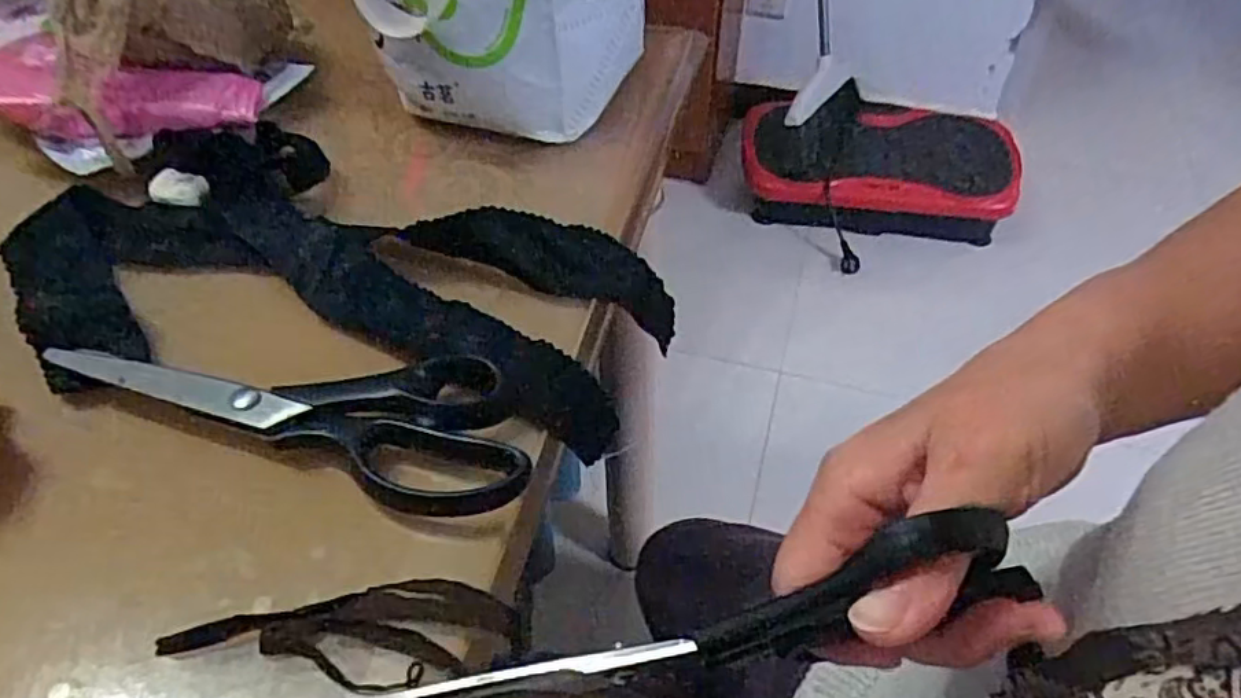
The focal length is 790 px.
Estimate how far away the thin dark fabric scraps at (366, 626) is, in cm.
26.5
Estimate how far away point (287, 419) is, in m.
0.323
